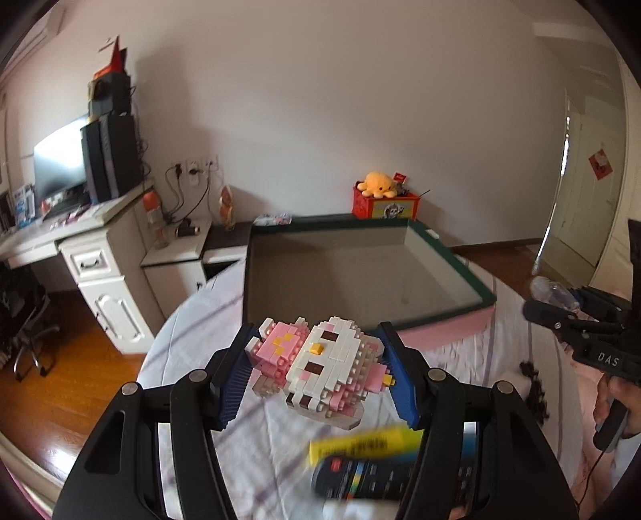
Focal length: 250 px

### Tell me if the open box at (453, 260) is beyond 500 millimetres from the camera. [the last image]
no

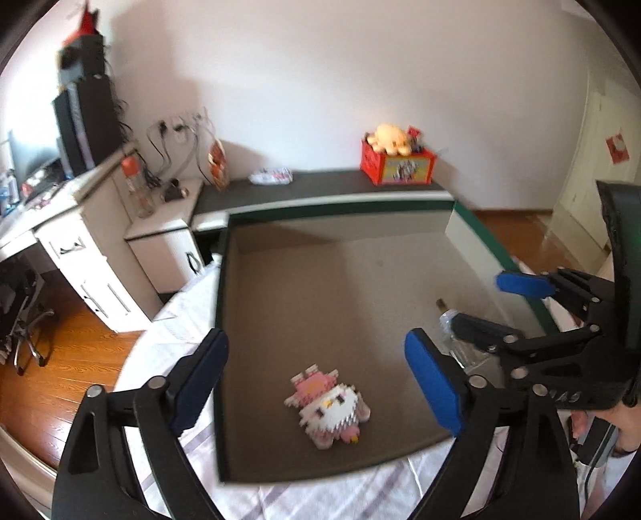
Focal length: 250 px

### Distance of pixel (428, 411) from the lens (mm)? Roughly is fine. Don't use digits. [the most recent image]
one hundred fifty millimetres

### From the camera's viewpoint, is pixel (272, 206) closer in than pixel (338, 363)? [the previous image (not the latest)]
no

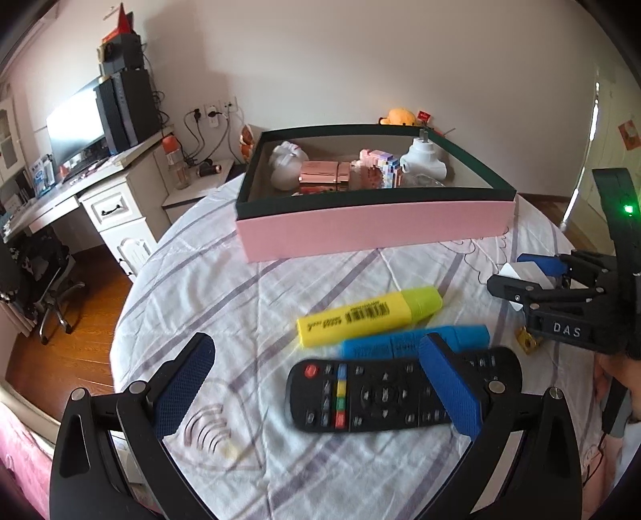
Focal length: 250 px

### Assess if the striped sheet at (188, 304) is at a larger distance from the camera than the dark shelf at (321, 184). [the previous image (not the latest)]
no

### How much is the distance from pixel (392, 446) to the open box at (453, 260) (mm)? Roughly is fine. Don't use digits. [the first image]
two hundred fifty-five millimetres

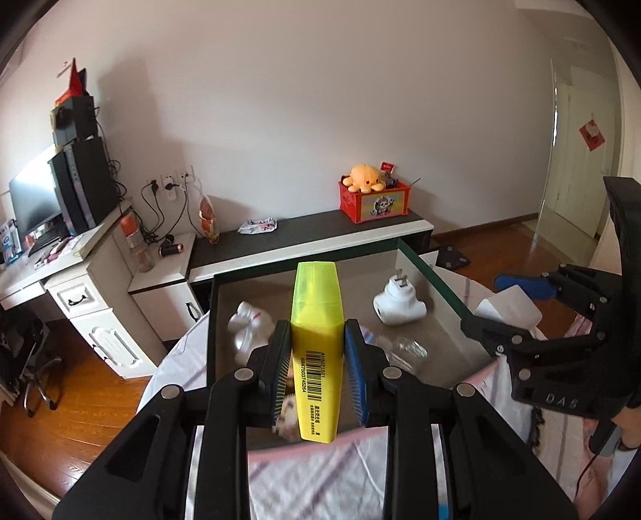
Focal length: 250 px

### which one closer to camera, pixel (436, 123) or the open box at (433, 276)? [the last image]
the open box at (433, 276)

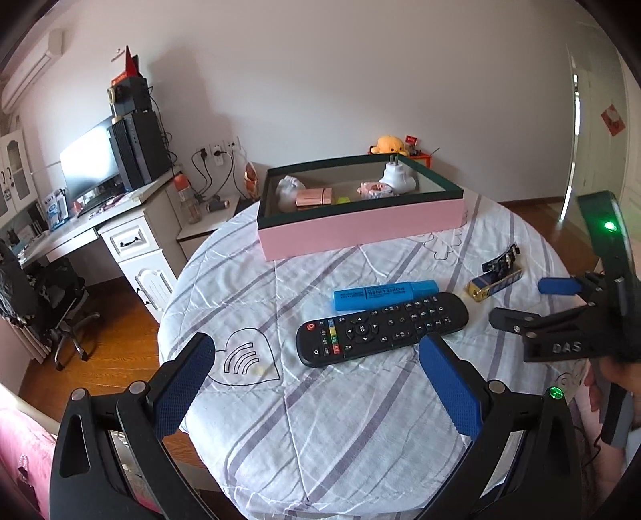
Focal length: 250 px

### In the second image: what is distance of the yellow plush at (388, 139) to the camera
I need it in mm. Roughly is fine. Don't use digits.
nine hundred fifty-four millimetres

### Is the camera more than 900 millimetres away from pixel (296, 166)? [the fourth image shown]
yes

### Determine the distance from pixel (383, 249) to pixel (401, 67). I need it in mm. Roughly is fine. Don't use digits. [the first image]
one thousand three hundred three millimetres

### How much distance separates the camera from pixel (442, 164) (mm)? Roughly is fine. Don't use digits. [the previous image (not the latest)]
one thousand three hundred ninety-seven millimetres

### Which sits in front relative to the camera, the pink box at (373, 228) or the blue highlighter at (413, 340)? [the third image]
the blue highlighter

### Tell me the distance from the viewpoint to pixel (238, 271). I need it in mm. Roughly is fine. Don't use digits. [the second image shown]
two hundred forty-three millimetres

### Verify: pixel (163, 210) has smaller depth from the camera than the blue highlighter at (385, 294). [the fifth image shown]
no

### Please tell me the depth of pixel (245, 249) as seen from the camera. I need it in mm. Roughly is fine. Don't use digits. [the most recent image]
three hundred thirty-seven millimetres

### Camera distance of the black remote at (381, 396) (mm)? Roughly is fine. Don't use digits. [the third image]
one hundred fifteen millimetres

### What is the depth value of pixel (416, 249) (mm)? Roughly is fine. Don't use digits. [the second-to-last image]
one thousand one hundred ninety-six millimetres

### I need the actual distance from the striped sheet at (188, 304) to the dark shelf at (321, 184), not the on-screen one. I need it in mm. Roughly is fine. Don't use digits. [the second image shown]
nine hundred thirty-five millimetres

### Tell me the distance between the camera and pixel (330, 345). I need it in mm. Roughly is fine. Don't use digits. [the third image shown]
one hundred fifty-four millimetres

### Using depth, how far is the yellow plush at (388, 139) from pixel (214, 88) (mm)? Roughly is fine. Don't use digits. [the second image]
seven hundred ninety-nine millimetres

